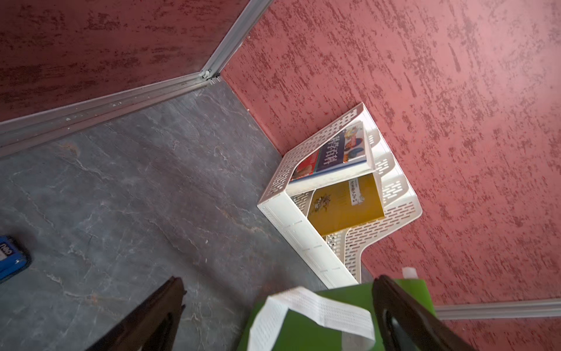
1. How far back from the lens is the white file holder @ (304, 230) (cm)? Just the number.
46.1
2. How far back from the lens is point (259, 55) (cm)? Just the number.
54.5
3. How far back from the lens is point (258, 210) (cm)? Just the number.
46.7
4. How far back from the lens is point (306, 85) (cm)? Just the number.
54.5
